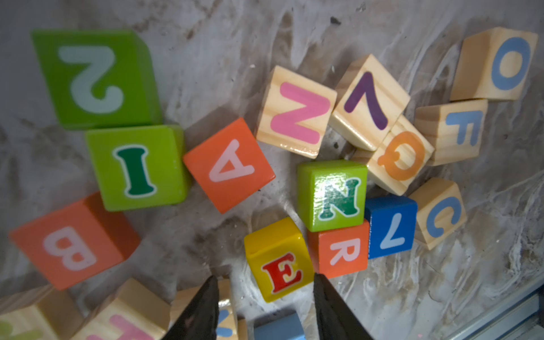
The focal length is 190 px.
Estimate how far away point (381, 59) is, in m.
0.099
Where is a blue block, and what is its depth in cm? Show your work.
Pixel: (390, 211)
Opposite edges: (389, 196), (395, 253)
Size in the image = √((395 - 389)² + (253 - 196)²) = 57 px
Actual size ≈ 3.2 cm
Depth = focal length × actual size / size in the image = 190 × 3.2 / 57 = 10.7 cm
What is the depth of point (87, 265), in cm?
8.0
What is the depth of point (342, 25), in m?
0.091
